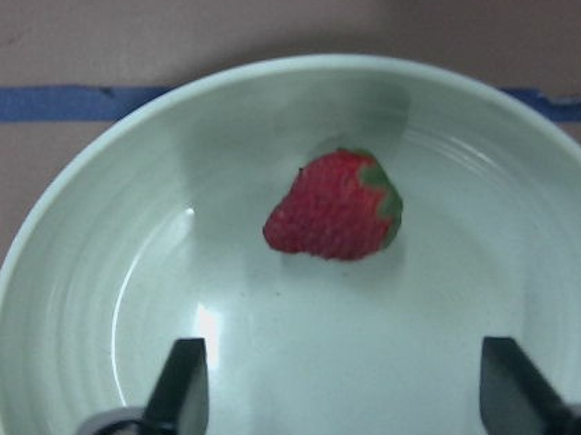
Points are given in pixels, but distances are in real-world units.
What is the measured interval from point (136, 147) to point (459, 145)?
8.6cm

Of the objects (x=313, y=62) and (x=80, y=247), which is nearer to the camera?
(x=313, y=62)

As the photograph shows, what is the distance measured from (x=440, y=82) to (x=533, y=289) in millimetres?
75

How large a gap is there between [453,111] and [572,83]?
43 mm

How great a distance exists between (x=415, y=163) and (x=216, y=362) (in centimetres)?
8.8

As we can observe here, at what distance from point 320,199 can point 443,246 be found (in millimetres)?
43

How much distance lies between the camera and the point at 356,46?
180mm

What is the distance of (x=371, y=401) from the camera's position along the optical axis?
21.1 cm

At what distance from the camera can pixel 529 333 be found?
20.1 centimetres

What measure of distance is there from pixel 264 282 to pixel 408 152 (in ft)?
0.191

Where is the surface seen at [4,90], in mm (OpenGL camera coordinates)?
(-81, 36, -185)

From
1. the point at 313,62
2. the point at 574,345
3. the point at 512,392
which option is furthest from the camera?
the point at 574,345

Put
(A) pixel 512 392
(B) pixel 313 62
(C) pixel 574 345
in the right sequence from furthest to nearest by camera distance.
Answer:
1. (C) pixel 574 345
2. (B) pixel 313 62
3. (A) pixel 512 392

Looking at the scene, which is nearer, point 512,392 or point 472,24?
point 512,392

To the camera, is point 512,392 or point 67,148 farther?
point 67,148

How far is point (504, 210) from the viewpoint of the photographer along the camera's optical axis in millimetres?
185

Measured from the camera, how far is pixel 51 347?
19.2 cm

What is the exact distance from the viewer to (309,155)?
0.593ft

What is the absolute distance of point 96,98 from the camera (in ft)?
0.607

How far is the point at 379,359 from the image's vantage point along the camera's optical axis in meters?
0.206

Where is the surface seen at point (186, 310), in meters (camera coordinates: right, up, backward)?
(-0.032, -0.028, -0.199)

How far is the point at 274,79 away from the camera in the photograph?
162 millimetres

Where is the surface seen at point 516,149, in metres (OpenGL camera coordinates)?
(0.060, 0.018, -0.171)
